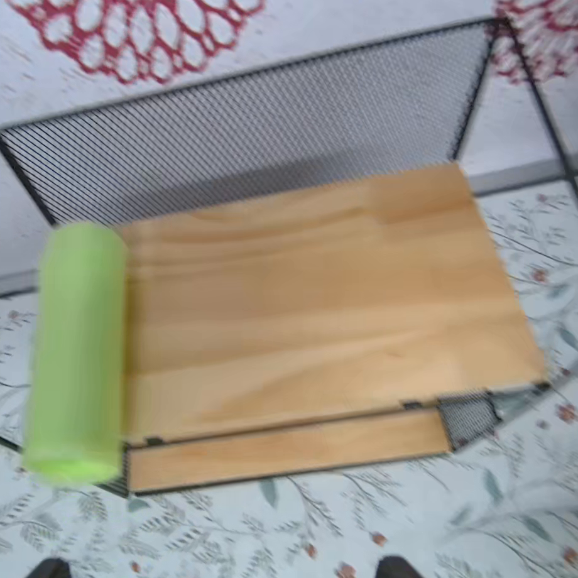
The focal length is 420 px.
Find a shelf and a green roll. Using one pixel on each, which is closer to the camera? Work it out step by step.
Shelf: at (320, 296), depth ≈ 25.6 cm
Green roll: at (74, 352), depth ≈ 20.9 cm
Comparison: 20.9 < 25.6
Answer: green roll
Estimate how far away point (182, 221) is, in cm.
29.8
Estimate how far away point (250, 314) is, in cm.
25.8
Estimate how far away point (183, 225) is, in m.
0.296
